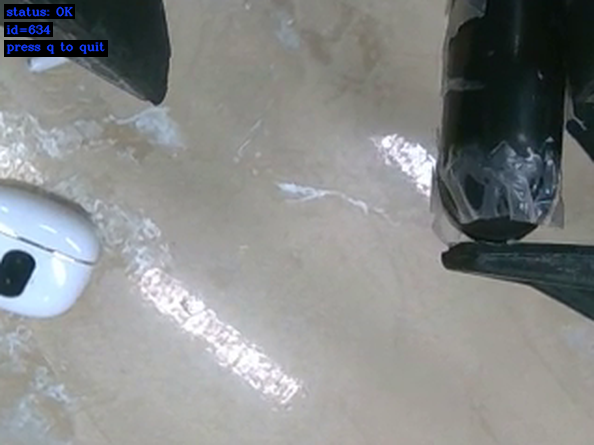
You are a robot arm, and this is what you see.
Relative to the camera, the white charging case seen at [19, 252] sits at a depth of 28.5 cm.
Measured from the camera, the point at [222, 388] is 34.4 cm away.
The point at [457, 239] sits 14.9 cm from the camera.
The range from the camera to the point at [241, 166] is 32.7 cm.
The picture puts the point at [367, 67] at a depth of 33.4 cm.
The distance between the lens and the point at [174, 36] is 30.8 cm.
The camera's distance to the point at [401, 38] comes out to 33.6 cm.
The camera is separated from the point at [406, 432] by 37.7 cm.
